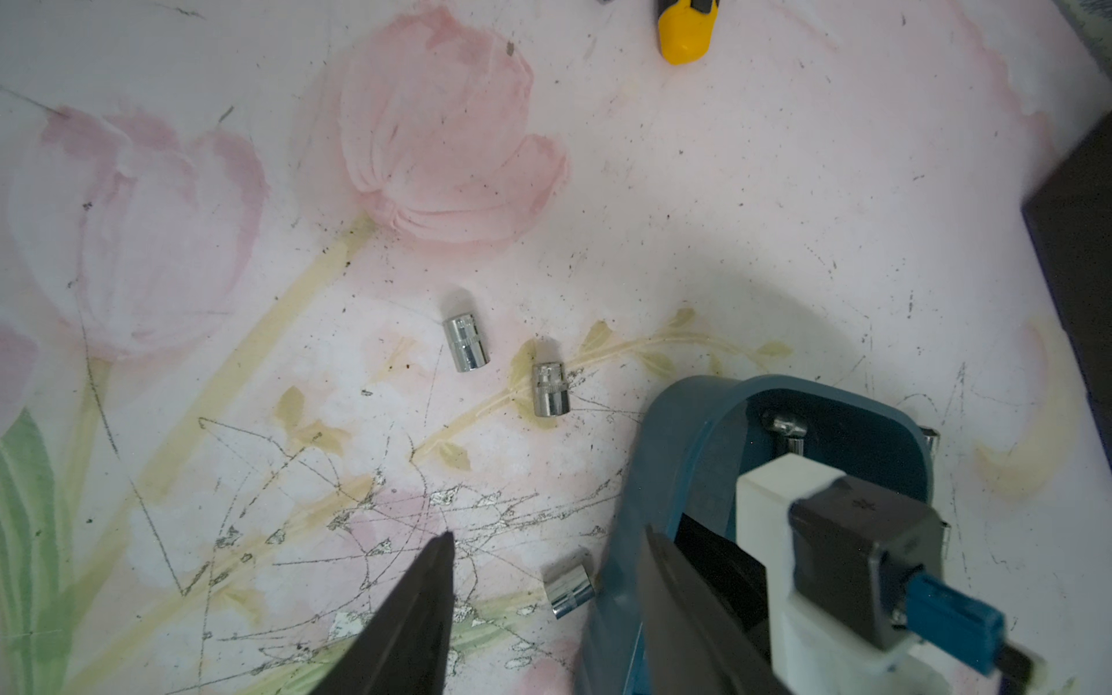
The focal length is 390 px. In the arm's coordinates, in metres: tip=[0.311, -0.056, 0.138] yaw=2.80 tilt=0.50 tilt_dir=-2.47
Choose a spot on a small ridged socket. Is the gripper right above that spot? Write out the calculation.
Small ridged socket: at (465, 343)
Spot straight below the gripper: (485, 426)
Gap right in the picture ≈ -0.011 m
Gap up in the picture ≈ 0.044 m
Picture right, in the arm's axes = (cos(yaw), sin(yaw)) = (cos(2.80), sin(2.80)) = (-0.942, 0.335)
Picture up, in the arm's axes = (-sin(yaw), cos(yaw)) = (-0.335, -0.942)
Move = gap right · picture right + gap up · picture up = -0.011 · (-0.942, 0.335) + 0.044 · (-0.335, -0.942) = (-0.004, -0.045) m
Goal = tip + move = (0.311, -0.056) + (-0.004, -0.045) = (0.307, -0.101) m
Distance to move = √((-0.004)² + (-0.045)²) = 0.045 m
Lined up (within 0.02 m)? 0.045 ≥ 0.02, so no
